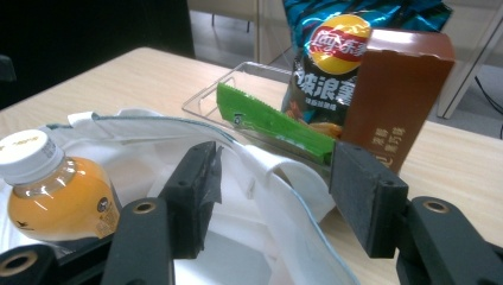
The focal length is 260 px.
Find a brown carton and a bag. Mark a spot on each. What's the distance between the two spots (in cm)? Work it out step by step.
Brown carton: pixel (407, 61), depth ~ 16.1 cm
Bag: pixel (267, 247), depth ~ 25.0 cm
Offset in the image plane ~ 17.3 cm
Depth offset = 25.0 - 16.1 = 8.9 cm
Total distance = sqrt(offset in the image plane**2 + depth offset**2) = sqrt(17.3**2 + 8.9**2) = 19.5 cm
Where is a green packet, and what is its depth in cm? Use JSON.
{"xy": [252, 115], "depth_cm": 23.3}
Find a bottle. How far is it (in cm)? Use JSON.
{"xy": [63, 208], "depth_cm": 16.2}
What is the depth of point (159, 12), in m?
1.362
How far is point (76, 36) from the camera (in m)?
1.191
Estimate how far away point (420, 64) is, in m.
0.159
